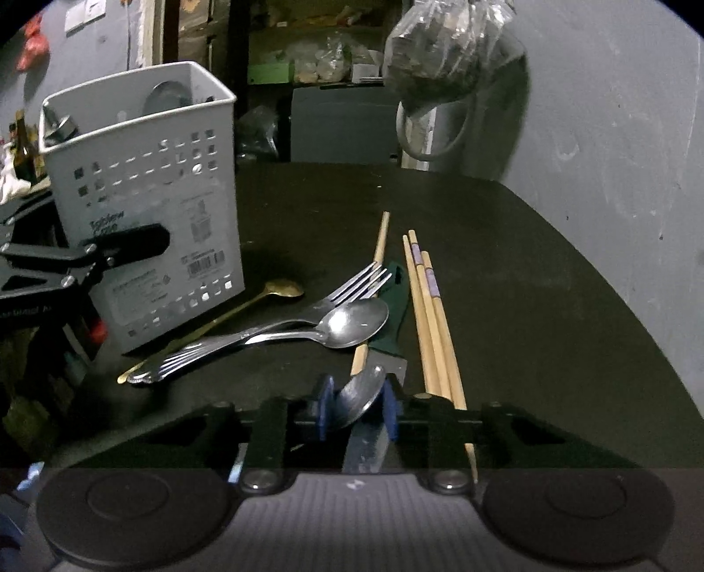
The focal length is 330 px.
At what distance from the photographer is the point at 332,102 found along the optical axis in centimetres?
95.9

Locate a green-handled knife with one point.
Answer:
(394, 308)

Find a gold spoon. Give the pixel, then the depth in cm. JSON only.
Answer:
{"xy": [282, 288], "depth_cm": 23.3}

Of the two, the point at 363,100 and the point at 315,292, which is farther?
the point at 363,100

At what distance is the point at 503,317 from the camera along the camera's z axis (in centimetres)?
23.5

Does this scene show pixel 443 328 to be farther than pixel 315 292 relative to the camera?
No

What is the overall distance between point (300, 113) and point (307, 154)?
0.159 meters

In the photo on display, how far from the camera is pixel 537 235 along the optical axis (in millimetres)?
370

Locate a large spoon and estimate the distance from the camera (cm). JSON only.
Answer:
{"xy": [352, 319], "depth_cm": 19.7}

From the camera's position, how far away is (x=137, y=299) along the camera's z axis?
163 millimetres

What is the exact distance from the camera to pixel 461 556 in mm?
35

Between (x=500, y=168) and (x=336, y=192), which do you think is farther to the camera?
(x=500, y=168)

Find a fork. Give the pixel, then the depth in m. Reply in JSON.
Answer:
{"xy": [352, 286], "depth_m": 0.238}

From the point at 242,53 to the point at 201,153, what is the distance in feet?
5.831

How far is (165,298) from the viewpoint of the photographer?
179 mm

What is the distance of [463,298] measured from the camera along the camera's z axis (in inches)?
9.89

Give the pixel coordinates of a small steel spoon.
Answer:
[361,394]

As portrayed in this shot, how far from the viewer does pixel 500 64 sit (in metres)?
0.383

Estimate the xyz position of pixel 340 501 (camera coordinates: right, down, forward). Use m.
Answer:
(-0.003, 0.034, 0.050)

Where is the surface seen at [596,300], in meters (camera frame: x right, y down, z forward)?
(0.241, -0.007, 0.265)

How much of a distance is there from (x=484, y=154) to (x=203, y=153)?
63.6 cm

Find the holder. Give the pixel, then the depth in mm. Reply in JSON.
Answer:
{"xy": [145, 211], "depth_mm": 144}

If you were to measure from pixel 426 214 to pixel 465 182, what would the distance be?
199mm
